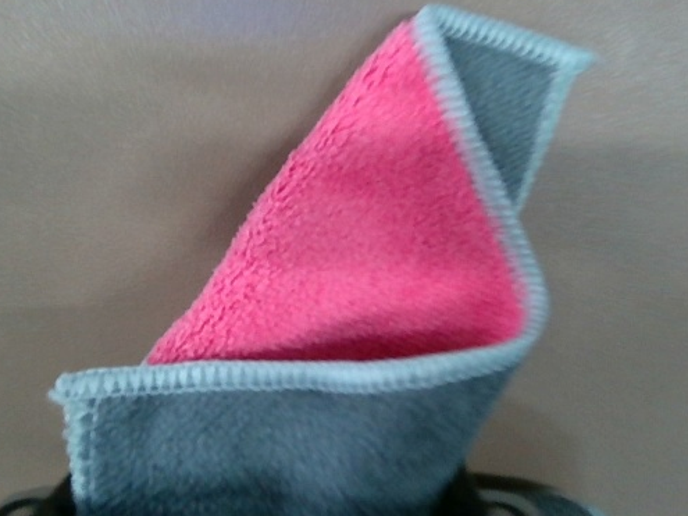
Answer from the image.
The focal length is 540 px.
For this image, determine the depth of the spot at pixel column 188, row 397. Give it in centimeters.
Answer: approx. 10 centimeters
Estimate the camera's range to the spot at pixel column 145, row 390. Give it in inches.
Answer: approx. 4 inches
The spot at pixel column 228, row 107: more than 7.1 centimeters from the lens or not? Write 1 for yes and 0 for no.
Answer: 1
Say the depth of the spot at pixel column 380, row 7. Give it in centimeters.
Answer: approx. 13 centimeters
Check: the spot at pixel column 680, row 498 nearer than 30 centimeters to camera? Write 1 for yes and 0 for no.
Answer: 1
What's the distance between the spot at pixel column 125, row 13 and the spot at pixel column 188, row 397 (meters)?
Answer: approx. 0.09 meters
